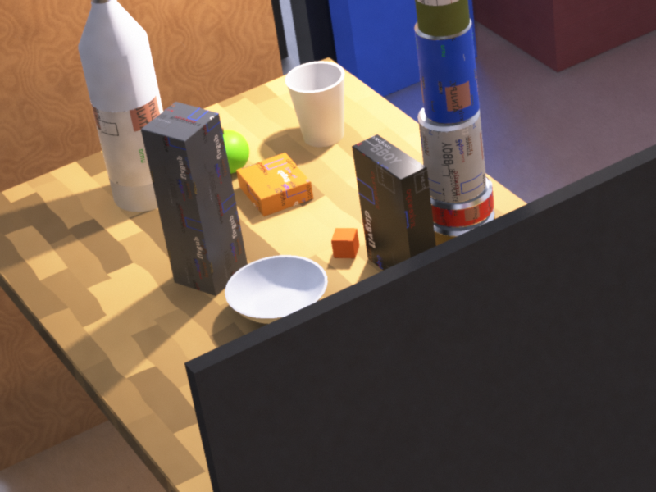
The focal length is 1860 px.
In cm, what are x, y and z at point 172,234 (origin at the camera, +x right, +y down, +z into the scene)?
(-18.9, -1.4, 225.4)

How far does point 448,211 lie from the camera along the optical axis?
224.8 cm

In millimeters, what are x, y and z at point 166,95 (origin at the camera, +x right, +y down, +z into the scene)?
(-246, -230, 2832)

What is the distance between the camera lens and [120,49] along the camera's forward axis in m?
2.312

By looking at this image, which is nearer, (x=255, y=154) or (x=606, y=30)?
(x=255, y=154)

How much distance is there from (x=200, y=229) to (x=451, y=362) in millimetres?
453

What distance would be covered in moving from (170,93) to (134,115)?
0.475m

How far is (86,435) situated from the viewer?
9.985 ft

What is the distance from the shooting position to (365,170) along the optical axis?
2196mm

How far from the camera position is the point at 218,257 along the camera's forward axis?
7.403 feet

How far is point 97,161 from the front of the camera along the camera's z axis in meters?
2.561

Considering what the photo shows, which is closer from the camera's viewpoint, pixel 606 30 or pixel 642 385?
pixel 642 385

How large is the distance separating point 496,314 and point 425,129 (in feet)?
1.234

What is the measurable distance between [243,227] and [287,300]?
18.0 cm

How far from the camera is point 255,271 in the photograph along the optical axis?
226.6 centimetres

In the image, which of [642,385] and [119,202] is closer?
[642,385]

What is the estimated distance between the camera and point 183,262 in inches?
89.51
